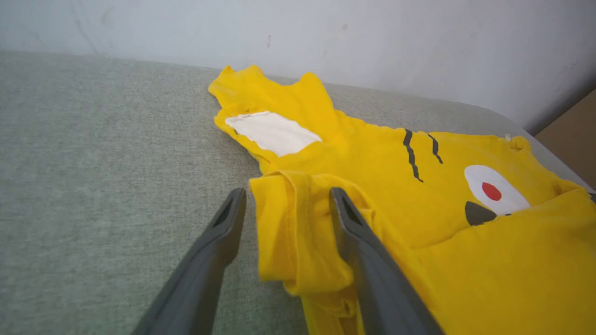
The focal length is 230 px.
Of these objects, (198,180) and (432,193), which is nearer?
(198,180)

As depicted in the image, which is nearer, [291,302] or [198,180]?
[291,302]

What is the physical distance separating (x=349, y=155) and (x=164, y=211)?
0.440 ft

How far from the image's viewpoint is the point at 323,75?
1.503 ft

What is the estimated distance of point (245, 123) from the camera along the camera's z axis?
0.17 m

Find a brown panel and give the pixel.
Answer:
(575, 134)

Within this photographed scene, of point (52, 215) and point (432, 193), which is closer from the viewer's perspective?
point (52, 215)

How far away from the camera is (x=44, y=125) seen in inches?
5.57

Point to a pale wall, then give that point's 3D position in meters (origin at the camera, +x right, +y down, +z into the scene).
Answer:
(418,42), at (0.242, -0.238, 0.450)

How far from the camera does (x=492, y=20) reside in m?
0.45

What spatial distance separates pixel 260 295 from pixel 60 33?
0.44 m

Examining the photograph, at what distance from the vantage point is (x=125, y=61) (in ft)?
0.75

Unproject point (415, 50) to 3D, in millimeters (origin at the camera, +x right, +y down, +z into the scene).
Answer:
(242, -227, 464)

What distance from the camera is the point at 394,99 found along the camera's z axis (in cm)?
32.7

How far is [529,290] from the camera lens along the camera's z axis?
142mm

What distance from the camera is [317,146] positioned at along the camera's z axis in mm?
173

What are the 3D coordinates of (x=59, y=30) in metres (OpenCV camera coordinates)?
(-0.327, -0.182, 0.297)

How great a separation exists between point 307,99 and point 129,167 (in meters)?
0.17

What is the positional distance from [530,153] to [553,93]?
67.6 cm
